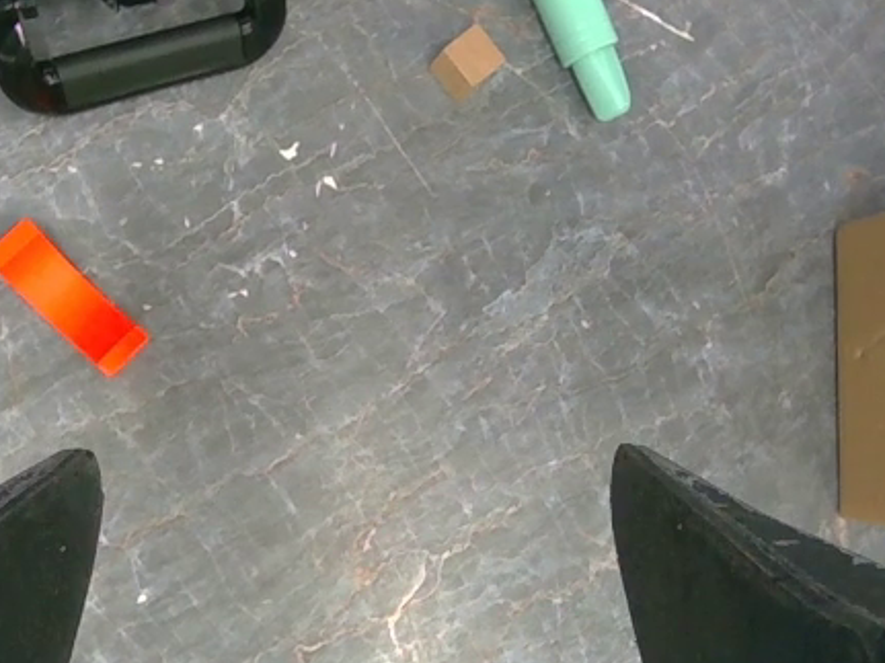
1. Does the TCP fall short of the orange-red clip after 90 mm along its heading?
yes
2. Should the jaws be shifted right to match up with the mint-green stick?
yes
3. What is the projected distance from the fingertips to the mint-green stick along the approach direction?
345 mm
4. Do we move right or left to line up with the orange-red clip?
left
